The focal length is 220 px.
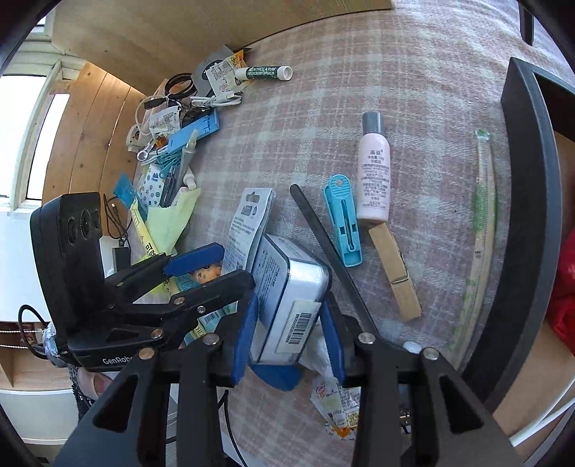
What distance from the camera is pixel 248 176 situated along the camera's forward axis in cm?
19.5

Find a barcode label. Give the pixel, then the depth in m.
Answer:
[297,327], 0.111 m

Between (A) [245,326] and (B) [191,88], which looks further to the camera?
(B) [191,88]

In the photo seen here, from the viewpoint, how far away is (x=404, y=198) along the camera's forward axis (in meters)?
0.120

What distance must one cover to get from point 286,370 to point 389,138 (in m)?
0.180

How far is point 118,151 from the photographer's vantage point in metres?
0.386

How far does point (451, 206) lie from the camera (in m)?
0.103

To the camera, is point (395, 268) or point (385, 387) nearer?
point (385, 387)

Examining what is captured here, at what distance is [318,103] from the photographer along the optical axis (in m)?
0.156

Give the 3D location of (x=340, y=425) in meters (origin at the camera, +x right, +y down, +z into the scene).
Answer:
(0.034, 0.122, 0.105)

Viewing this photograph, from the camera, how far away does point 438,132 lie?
105 mm

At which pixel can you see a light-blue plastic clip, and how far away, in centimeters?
(343,219), 12.4 centimeters

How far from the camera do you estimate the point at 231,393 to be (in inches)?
8.03

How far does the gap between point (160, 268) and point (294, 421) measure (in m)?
0.188

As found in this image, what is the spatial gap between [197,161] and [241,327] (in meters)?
0.231

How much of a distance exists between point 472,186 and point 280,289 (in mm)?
126

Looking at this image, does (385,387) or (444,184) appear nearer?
(385,387)

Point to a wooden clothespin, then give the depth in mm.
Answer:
(395, 273), 112 mm

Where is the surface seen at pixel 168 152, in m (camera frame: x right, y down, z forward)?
(-0.150, -0.109, 0.233)

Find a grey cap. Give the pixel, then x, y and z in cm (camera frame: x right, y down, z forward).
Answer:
(372, 123), at (5.2, -7.2, 11.7)

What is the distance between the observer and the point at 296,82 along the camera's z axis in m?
0.169
